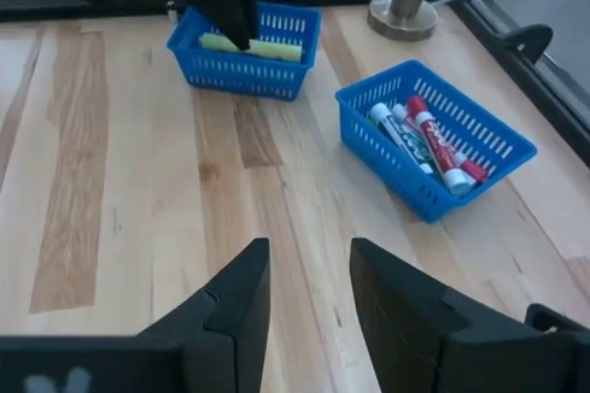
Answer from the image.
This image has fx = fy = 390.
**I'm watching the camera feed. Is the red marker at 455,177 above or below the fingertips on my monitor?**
Above.

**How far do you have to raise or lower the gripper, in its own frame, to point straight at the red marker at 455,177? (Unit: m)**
0.058m down.

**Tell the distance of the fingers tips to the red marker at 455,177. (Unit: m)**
Roughly 0.273m.

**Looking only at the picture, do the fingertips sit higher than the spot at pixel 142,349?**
Yes.

